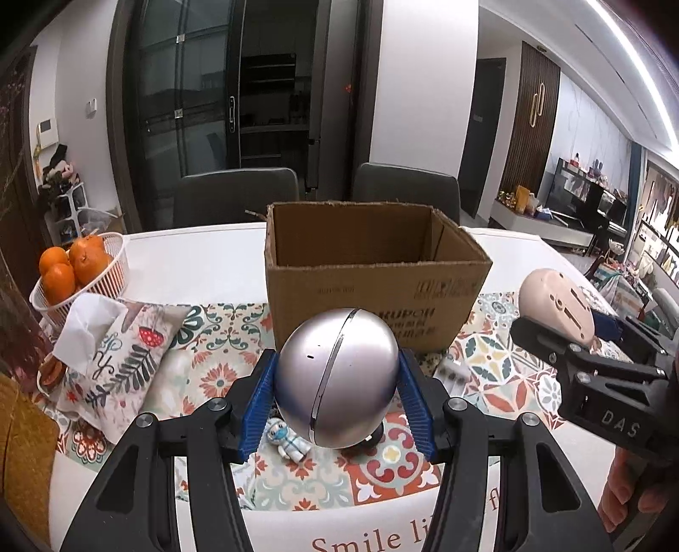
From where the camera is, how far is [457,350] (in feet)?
1.11

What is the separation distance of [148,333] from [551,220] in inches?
134.05

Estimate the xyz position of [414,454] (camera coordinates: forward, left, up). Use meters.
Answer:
(0.225, -0.082, -0.173)

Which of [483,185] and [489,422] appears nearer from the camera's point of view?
[489,422]

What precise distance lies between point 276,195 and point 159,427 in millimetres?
659

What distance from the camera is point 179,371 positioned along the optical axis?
0.28 metres

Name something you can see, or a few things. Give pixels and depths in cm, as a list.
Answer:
- patterned cloth (501, 361): 32.2 cm
- open cardboard box (374, 272): 22.0 cm
- smooth silver sphere (336, 378): 9.0 cm
- small figurine (287, 440): 21.6 cm

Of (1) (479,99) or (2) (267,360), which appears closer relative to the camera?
(2) (267,360)

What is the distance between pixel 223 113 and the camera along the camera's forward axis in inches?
43.38

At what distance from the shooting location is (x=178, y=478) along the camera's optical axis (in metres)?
0.17

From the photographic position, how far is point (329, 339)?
3.92 inches

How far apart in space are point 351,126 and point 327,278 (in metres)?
1.46

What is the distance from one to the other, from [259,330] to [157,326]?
0.469 ft

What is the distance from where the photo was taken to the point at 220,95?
40.45 inches

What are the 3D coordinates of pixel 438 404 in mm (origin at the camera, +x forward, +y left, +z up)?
(73, -32, -37)

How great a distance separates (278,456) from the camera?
0.22 metres

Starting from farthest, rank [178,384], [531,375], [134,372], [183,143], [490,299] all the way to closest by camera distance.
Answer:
1. [183,143]
2. [490,299]
3. [531,375]
4. [178,384]
5. [134,372]

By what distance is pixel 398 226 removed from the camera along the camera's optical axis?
0.36 metres
